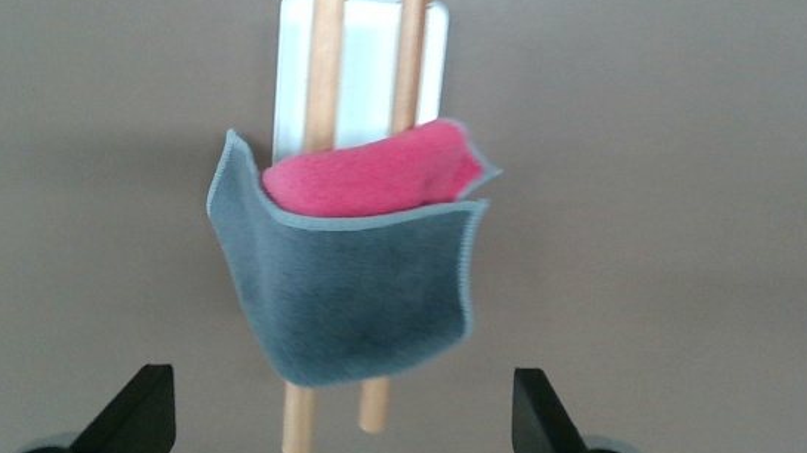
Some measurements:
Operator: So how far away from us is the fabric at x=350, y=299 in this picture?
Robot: 271 millimeters
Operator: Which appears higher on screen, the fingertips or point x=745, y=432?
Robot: the fingertips
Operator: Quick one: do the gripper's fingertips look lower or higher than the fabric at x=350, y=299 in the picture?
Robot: lower
